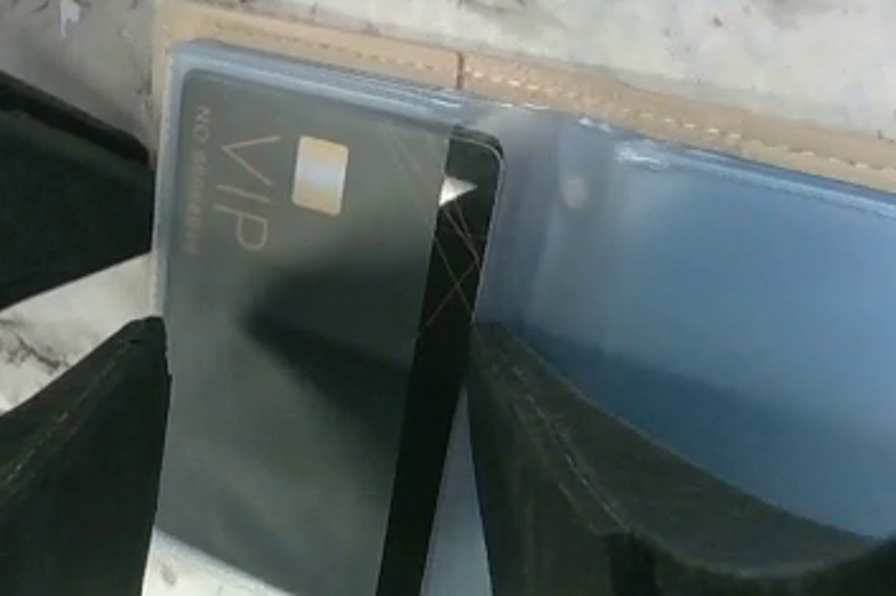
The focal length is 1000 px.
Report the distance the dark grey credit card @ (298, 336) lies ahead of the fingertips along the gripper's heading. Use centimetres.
0.7 cm
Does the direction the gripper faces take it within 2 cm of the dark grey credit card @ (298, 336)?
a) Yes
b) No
a) Yes
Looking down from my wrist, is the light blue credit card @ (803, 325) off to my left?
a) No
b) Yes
a) No
